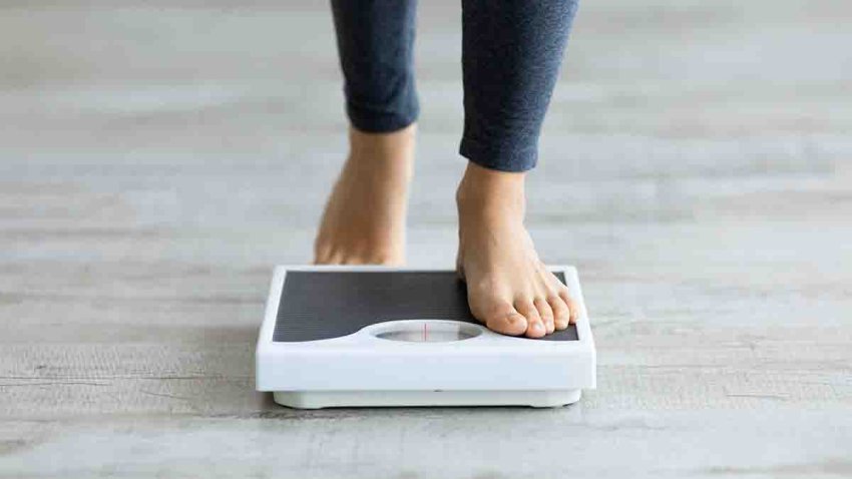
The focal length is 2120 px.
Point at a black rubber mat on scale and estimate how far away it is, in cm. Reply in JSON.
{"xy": [372, 304], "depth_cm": 174.7}
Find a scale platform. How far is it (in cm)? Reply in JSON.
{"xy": [409, 344], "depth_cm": 166.9}
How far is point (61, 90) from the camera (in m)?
2.52
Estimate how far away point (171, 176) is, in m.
2.21
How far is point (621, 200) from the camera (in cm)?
214.8
